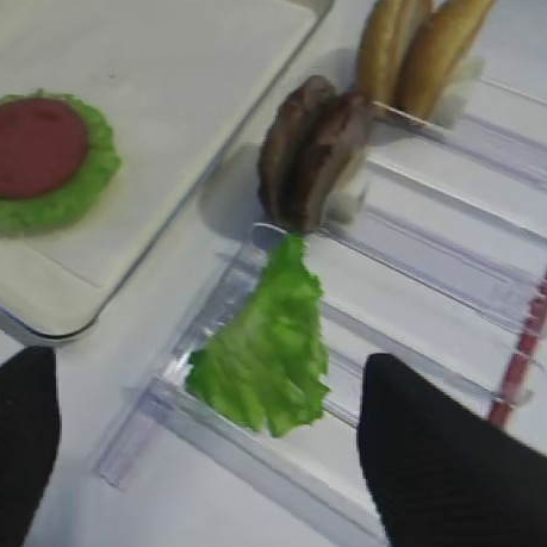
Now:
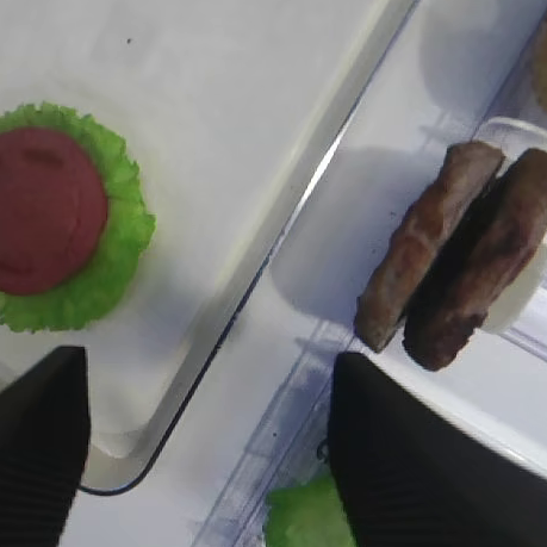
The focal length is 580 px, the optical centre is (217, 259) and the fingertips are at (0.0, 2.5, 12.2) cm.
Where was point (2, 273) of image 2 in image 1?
[0, 182]
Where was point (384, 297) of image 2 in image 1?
[276, 132]
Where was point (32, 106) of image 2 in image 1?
[43, 90]
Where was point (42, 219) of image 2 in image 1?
[38, 150]
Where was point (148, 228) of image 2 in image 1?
[115, 163]
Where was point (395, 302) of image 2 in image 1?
[281, 134]
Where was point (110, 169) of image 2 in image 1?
[93, 129]
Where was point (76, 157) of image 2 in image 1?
[71, 116]
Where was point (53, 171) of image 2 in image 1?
[52, 123]
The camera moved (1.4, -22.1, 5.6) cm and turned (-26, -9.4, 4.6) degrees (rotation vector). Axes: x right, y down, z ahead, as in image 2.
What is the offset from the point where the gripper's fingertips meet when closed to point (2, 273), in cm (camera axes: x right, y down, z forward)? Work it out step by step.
In image 1: (0, 182)
Lens distortion: small
Without the rotation = (0, 182) rotated by (26, 9.4, -4.6) degrees = (59, -95)
Shift in y = -95 - 273 = -368 px
Pixels from centre = -95 - 259 = -354 px
Depth = (focal length · move down - pixels from centre · move ahead) / shift = (580 · (-22.1) - (-354) · 5.6) / (-368) = (-12818 - (-1982.4)) / (-368) = -10835.6 / (-368) = 29.4 cm
Right of the camera = (x - centre x) · depth / focal length = (2 - 217) · 29.4 / 580 = -10.9 cm
Down from the camera = (y - centre y) · depth / focal length = (273 - 259) · 29.4 / 580 = 0.7 cm
From the fingertips = (right, down, depth) - fingertips = (-10.9, 0.7, 29.4) - (0.0, 2.5, 12.2) = (-10.9, -1.8, 17.2) cm
Between the fingers? no
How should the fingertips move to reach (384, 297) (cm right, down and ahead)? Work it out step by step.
In image 1: (276, 132)
Lens distortion: small
Without the rotation = (276, 132) rotated by (26, 9.4, -4.6) degrees = (378, -223)
Shift in y = -223 - 297 = -520 px
Pixels from centre = -223 - 259 = -482 px
Depth = (focal length · move down - pixels from centre · move ahead) / shift = (580 · (-22.1) - (-482) · 5.6) / (-520) = (-12818 - (-2699.2)) / (-520) = -10118.8 / (-520) = 19.5 cm
Right of the camera = (x - centre x) · depth / focal length = (384 - 217) · 19.5 / 580 = 5.6 cm
Down from the camera = (y - centre y) · depth / focal length = (297 - 259) · 19.5 / 580 = 1.3 cm
From the fingertips = (right, down, depth) - fingertips = (5.6, 1.3, 19.5) - (0.0, 2.5, 12.2) = (5.6, -1.2, 7.3) cm
Between the fingers? no
